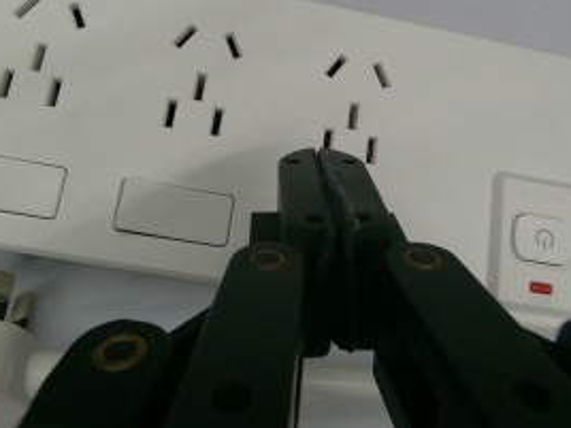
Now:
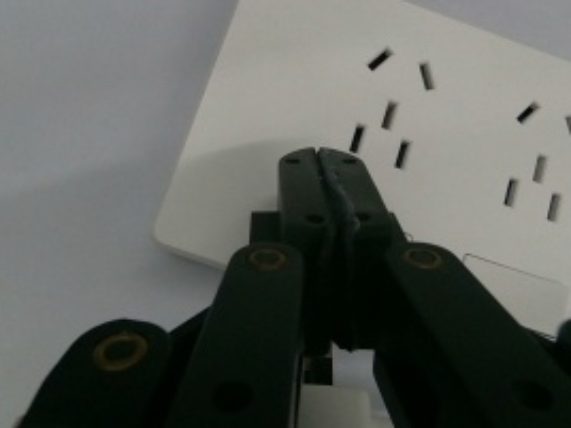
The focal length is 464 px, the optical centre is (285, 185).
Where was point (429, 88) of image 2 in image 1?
[80, 27]
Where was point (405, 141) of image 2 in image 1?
[57, 80]
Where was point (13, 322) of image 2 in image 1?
out of view
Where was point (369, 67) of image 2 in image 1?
[16, 14]
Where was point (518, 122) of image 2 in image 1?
[176, 47]
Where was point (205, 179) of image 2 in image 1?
out of view
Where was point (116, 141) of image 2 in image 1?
out of view
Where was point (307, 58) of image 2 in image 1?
out of view
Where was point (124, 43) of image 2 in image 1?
out of view
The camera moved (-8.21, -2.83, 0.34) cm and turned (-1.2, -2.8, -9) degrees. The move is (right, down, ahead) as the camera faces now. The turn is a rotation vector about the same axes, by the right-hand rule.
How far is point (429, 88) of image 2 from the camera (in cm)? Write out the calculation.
Match in image 1: (80, 27)
Lens distortion: small
With the camera's turn undone = (80, 27) rotated by (1.2, 2.8, 9) degrees = (132, -9)
Disparity in x = 132 - 429 = -297 px
Pixels from centre = 132 - 285 = -153 px
Depth = (focal length * move right - pixels from centre * move ahead) / disparity = (464 * (-8.21) - (-153) * 0.34) / (-297) = (-3809.44 - (-52.02)) / (-297) = -3757.42 / (-297) = 12.7 cm
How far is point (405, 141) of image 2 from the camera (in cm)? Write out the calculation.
Match in image 1: (57, 80)
Lens distortion: small
With the camera's turn undone = (57, 80) rotated by (1.2, 2.8, 9) degrees = (103, 40)
Disparity in x = 103 - 405 = -302 px
Pixels from centre = 103 - 285 = -182 px
Depth = (focal length * move right - pixels from centre * move ahead) / disparity = (464 * (-8.21) - (-182) * 0.34) / (-302) = (-3809.44 - (-61.88)) / (-302) = -3747.56 / (-302) = 12.4 cm
